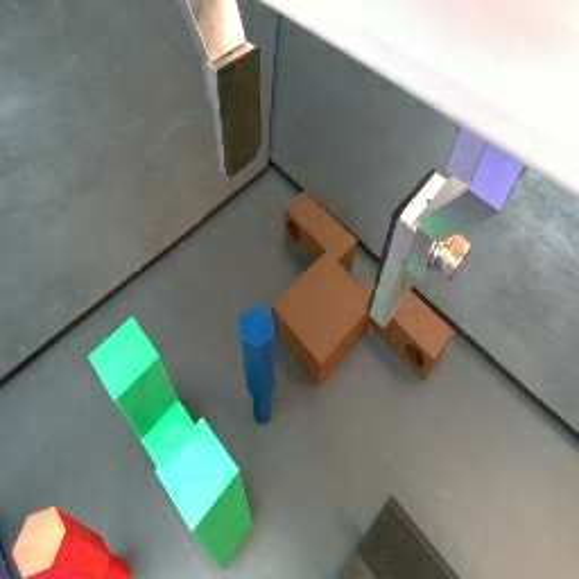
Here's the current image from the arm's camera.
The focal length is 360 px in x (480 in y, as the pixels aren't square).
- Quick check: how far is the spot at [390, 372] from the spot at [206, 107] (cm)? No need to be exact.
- About 28 cm, straight-line.
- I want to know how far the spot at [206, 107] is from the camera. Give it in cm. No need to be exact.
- 38 cm or so.
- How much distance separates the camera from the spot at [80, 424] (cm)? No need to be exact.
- It's about 29 cm away.
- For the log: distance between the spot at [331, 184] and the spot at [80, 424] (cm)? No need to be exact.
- It comes to 29 cm.
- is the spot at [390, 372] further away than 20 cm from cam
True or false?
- True.
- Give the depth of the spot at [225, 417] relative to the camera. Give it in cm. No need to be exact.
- Roughly 29 cm.
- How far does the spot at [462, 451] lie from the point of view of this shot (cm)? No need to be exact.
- I'd estimate 28 cm.
